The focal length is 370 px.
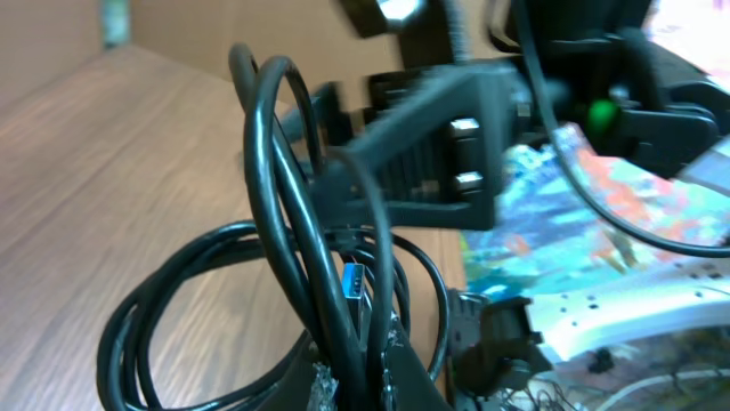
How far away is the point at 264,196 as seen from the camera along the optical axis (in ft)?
0.239

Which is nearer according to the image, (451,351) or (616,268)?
(451,351)

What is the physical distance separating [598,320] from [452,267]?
32.5 cm

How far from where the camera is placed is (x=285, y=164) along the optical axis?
0.257 ft

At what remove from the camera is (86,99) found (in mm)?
639

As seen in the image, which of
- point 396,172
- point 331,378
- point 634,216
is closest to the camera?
point 331,378

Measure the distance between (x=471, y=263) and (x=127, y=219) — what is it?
3.243 ft

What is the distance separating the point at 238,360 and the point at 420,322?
0.897ft

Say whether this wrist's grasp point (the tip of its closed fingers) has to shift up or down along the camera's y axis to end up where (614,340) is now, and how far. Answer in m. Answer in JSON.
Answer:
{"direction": "down", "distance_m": 0.106}

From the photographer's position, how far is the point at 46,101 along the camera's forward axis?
604 mm

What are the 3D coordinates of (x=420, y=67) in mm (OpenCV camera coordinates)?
(27, -68, 183)

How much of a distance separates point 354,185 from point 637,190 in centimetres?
104.8

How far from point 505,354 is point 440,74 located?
370 millimetres

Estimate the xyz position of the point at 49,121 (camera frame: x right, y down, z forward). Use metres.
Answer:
(-0.498, -0.133, 0.577)

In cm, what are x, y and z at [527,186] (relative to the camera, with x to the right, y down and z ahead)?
(42.8, -5.2, 98.3)

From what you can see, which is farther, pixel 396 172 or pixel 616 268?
pixel 616 268

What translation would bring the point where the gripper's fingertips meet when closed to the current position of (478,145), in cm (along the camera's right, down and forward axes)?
(4.4, -5.7, 4.6)

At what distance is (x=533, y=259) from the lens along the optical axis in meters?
1.163

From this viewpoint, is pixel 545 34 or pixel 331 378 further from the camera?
pixel 545 34

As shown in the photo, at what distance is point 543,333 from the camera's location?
15.66 inches

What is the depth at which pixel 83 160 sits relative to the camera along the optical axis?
1.810ft

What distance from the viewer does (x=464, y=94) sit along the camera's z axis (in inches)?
5.25

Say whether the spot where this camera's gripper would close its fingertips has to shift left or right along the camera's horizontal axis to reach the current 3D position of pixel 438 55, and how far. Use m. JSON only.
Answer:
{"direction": "right", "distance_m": 0.036}

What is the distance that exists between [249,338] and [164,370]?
9.7cm

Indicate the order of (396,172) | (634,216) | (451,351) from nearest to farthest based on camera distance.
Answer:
(396,172), (451,351), (634,216)

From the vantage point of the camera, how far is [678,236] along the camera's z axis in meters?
0.994

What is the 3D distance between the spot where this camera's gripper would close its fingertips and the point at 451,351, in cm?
48.9
